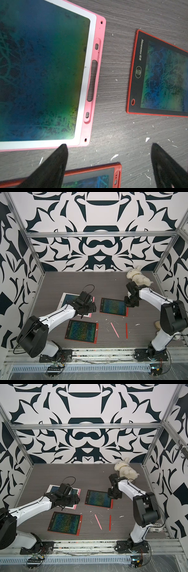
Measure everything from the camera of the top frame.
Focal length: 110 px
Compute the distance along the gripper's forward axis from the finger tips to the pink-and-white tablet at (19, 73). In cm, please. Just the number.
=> 6
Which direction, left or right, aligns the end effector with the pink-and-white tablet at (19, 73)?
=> left
